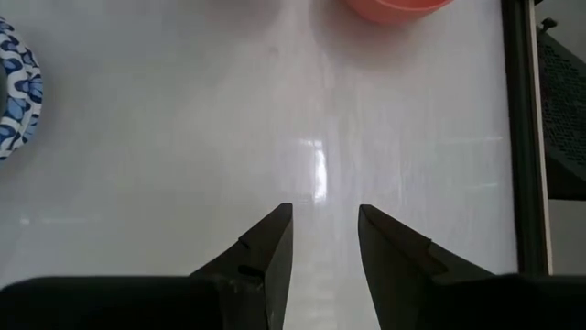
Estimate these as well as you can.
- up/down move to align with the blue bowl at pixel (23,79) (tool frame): Up by 36 mm.
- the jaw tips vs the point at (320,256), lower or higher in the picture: Higher.
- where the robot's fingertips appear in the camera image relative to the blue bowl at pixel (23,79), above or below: Below.
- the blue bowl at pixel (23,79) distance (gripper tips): 323 mm.
